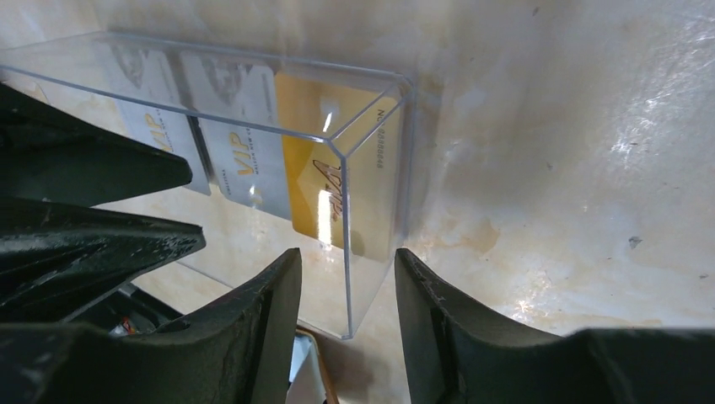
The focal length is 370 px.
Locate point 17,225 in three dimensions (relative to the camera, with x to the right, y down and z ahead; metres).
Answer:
(-0.098, 0.006, 0.104)

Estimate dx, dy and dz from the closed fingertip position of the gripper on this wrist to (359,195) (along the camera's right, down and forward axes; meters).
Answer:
(0.005, -0.025, 0.017)

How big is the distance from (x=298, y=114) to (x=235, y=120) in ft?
0.153

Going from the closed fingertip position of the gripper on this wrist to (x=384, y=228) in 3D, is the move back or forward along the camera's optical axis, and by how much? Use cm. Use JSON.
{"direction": "forward", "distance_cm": 3.7}

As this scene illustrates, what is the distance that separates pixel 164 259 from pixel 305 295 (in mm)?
140

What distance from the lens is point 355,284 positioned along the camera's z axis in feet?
0.773

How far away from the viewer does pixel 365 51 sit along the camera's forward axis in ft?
0.475

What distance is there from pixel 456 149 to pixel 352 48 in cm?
5.9

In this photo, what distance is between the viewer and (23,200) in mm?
108

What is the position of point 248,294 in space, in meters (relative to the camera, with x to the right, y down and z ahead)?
(-0.028, 0.023, 0.094)

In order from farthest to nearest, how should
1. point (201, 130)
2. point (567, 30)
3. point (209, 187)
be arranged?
1. point (209, 187)
2. point (201, 130)
3. point (567, 30)

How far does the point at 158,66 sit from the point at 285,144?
8.1 cm

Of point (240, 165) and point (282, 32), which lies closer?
point (282, 32)

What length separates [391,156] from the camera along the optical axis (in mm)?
159

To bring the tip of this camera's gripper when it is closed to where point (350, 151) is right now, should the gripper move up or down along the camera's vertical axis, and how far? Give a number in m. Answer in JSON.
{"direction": "up", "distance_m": 0.042}

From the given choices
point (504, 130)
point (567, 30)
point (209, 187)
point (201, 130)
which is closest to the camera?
point (567, 30)

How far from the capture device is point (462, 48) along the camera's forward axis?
128 millimetres

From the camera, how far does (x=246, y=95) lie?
171 millimetres

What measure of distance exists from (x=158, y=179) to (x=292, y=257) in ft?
0.272

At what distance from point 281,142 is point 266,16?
55mm

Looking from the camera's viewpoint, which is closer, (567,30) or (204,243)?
(567,30)

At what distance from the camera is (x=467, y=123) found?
0.465ft

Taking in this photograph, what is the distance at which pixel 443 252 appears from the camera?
0.186 metres

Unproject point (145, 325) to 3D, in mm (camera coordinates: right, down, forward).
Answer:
(-292, 166, 497)

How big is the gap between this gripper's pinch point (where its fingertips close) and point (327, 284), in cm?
10.9

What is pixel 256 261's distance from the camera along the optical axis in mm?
278
